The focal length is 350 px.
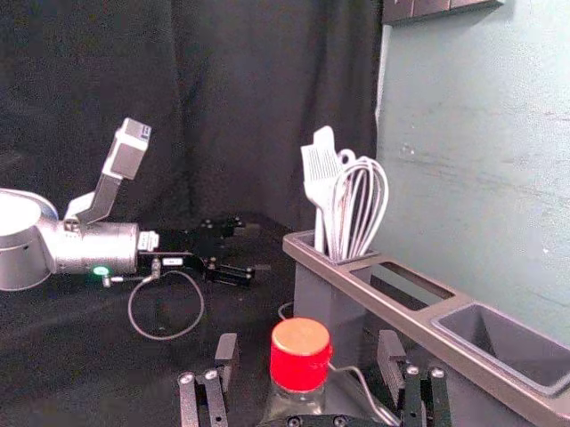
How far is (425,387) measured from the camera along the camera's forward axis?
0.12m

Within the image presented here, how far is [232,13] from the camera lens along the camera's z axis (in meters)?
0.69

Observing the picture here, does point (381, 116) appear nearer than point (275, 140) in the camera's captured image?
No

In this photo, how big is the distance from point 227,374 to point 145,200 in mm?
662

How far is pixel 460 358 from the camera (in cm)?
18.1

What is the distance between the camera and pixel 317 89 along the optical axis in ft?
2.66

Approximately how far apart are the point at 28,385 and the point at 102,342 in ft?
0.23

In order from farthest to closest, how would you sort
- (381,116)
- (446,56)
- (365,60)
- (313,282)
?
(381,116)
(365,60)
(446,56)
(313,282)

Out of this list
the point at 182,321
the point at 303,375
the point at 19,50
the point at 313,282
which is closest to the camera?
the point at 303,375

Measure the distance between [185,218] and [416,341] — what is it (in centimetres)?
66.1

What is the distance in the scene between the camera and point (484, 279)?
0.75m

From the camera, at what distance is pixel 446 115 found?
75.5 cm

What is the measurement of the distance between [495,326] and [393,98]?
29.54 inches

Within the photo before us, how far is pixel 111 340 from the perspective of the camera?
15.43 inches

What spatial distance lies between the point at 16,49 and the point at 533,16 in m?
0.88

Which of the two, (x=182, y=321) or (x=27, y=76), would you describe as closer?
(x=182, y=321)

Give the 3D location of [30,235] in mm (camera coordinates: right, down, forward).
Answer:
(-236, 20, 324)

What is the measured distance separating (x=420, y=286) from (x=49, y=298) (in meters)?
0.46

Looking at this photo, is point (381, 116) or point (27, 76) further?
point (381, 116)

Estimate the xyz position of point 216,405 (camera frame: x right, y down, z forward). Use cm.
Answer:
(-2.3, 6.4, 11.6)

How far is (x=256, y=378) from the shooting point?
0.35 meters

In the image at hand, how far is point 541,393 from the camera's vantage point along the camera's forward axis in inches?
6.19

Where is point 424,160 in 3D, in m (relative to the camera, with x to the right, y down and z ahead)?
(0.328, -0.126, 0.820)
